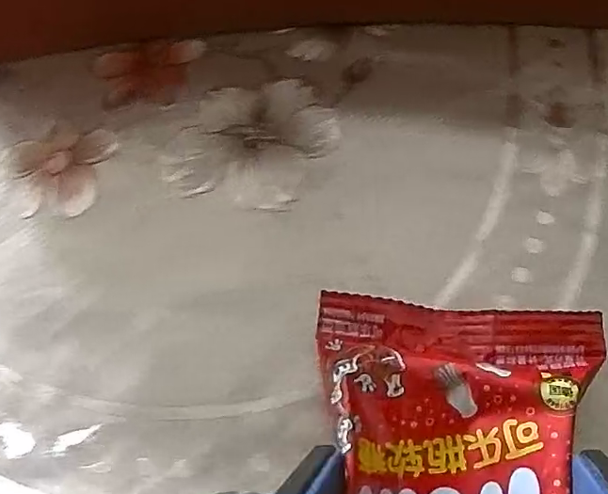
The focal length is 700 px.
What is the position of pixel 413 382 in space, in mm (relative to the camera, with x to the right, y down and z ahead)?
(24, 30, 153)

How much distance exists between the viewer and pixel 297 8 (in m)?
0.232

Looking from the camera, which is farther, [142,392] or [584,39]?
[584,39]

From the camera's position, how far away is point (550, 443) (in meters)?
0.144

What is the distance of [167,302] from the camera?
199 mm

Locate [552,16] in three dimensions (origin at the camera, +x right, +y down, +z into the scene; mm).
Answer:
(85, -84, 230)

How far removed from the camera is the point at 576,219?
201 millimetres

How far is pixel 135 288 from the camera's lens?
20.2 centimetres

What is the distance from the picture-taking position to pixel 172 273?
0.203 m

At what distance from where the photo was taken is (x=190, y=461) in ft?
0.585

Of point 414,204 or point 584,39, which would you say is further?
point 584,39

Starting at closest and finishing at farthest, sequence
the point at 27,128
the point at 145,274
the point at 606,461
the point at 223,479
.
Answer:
1. the point at 606,461
2. the point at 223,479
3. the point at 145,274
4. the point at 27,128

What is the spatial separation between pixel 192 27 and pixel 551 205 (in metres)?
0.137

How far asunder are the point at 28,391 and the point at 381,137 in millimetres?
132

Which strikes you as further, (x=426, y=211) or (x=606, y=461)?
(x=426, y=211)

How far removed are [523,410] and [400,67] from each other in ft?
0.424

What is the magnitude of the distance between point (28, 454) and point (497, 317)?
0.133 m

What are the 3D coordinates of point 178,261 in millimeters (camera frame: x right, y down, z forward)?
(-37, 4, 204)

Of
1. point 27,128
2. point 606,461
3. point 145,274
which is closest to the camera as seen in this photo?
point 606,461

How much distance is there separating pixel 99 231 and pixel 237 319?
0.177ft

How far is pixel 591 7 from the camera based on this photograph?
22.3 centimetres

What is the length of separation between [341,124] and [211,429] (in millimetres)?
102

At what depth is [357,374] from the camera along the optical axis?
0.507 feet
